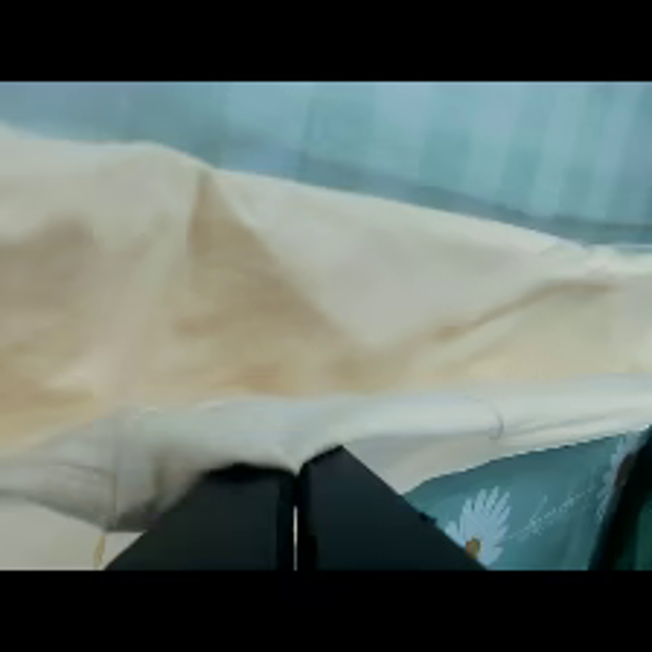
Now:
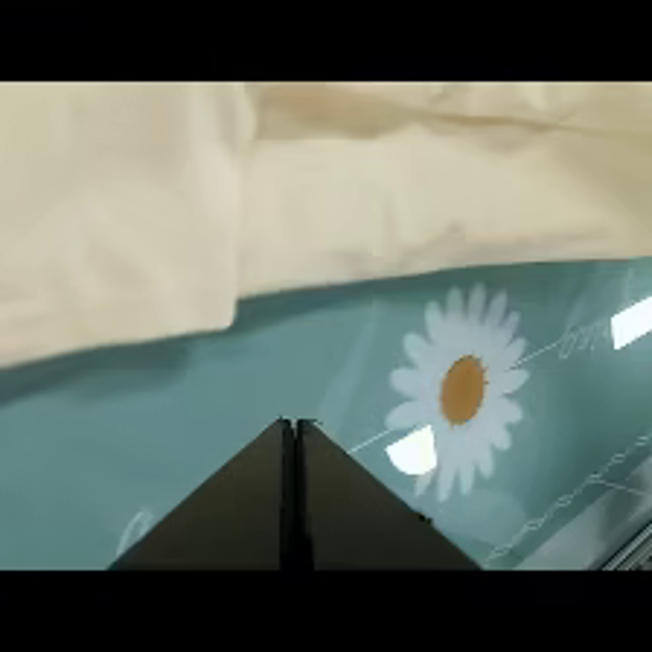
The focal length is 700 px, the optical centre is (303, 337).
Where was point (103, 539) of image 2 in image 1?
out of view
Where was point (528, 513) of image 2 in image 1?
out of view
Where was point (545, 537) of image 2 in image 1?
out of view
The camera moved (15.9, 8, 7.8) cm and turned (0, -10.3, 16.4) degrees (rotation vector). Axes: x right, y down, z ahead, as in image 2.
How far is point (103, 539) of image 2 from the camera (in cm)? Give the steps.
Same point in image 1: out of view, so can't triangulate
Estimated depth: about 27.1 cm
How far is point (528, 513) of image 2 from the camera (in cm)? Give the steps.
Same point in image 1: out of view, so can't triangulate
Estimated depth: about 44.5 cm
